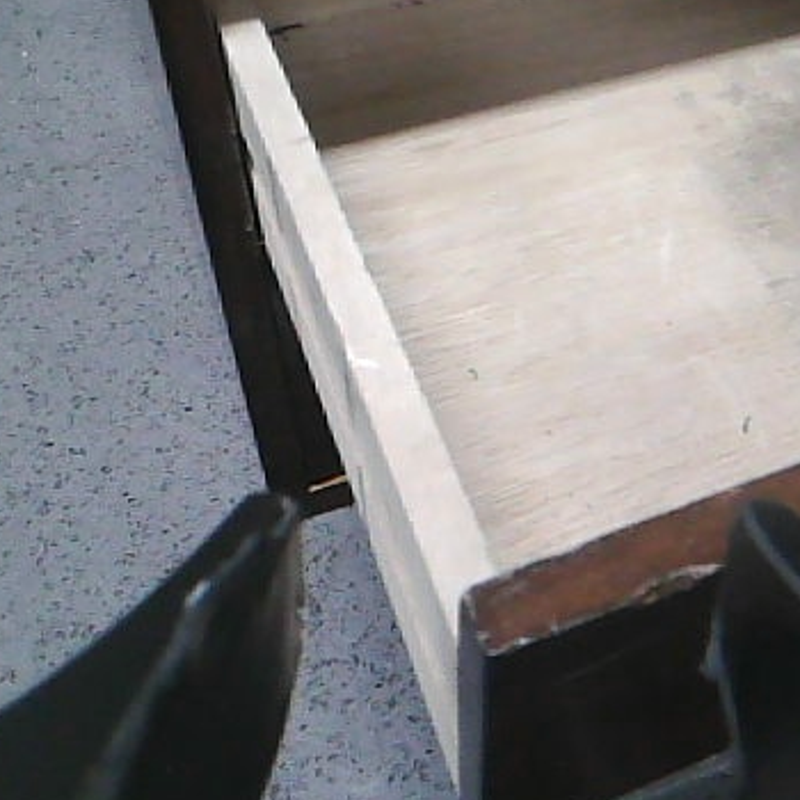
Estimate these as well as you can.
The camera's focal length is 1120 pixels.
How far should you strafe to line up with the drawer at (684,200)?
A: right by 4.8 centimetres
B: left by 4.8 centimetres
A
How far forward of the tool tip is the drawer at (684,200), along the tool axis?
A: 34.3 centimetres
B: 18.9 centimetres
B
